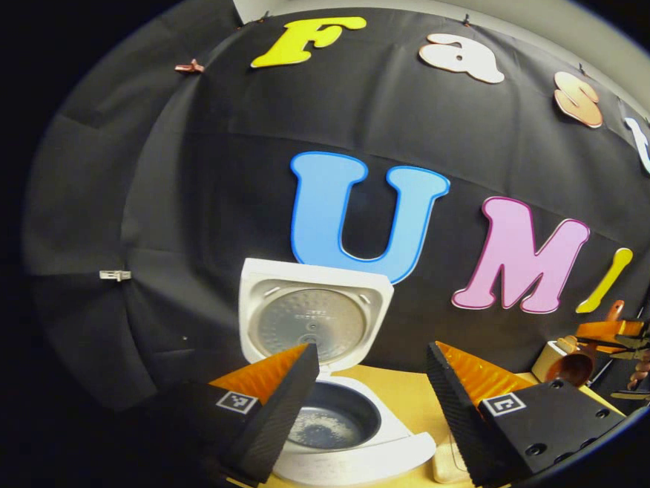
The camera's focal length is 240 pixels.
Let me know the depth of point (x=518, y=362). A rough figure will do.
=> 49 cm.
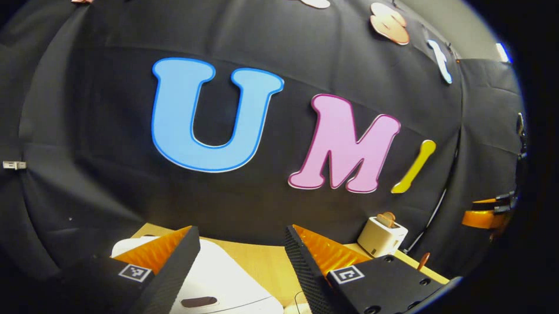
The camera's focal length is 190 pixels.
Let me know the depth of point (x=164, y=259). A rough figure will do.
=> 8 cm.
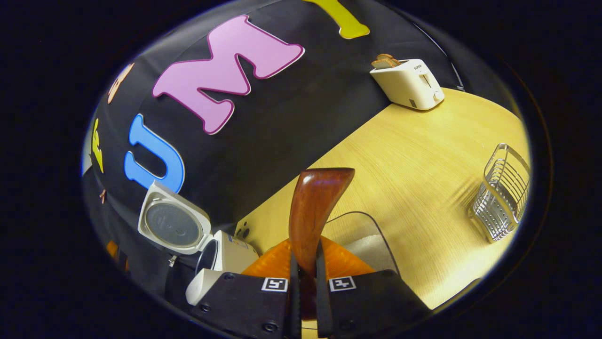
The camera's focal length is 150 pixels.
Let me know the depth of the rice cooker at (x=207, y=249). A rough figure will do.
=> 33 cm.
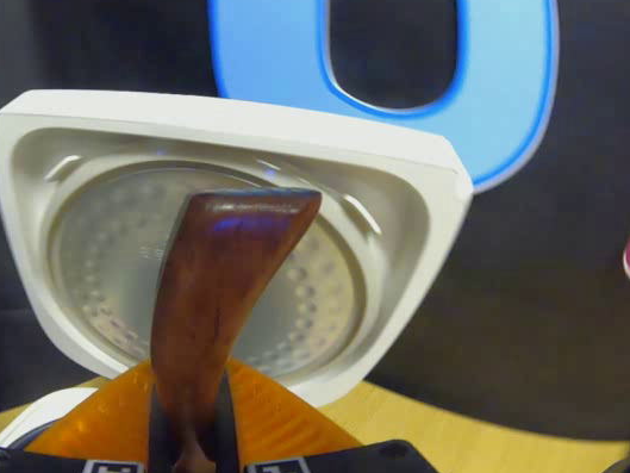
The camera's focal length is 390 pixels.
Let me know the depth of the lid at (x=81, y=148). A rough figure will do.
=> 15 cm.
